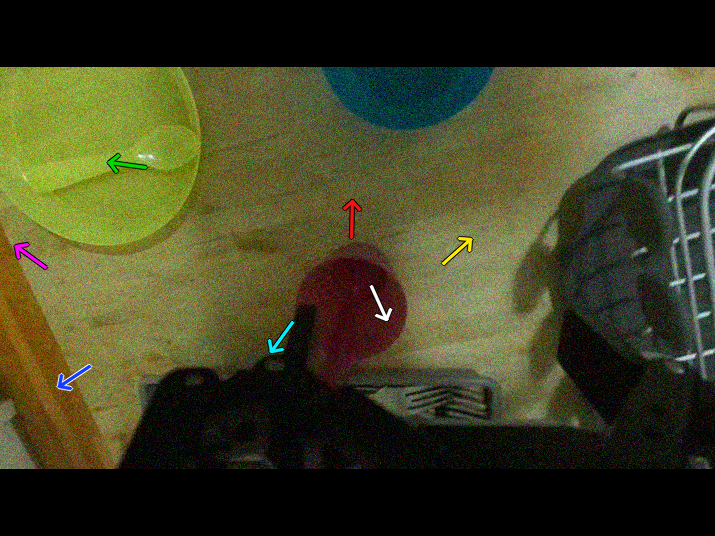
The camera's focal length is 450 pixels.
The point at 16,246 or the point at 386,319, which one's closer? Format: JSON {"result": "point at 386,319"}
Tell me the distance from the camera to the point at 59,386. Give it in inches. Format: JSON {"result_in": 62.9}
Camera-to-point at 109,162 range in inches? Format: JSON {"result_in": 14.5}
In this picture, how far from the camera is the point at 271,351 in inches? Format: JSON {"result_in": 16.4}
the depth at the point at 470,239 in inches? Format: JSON {"result_in": 14.7}
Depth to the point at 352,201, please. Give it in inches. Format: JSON {"result_in": 14.6}
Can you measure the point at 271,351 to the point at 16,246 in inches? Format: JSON {"result_in": 9.8}
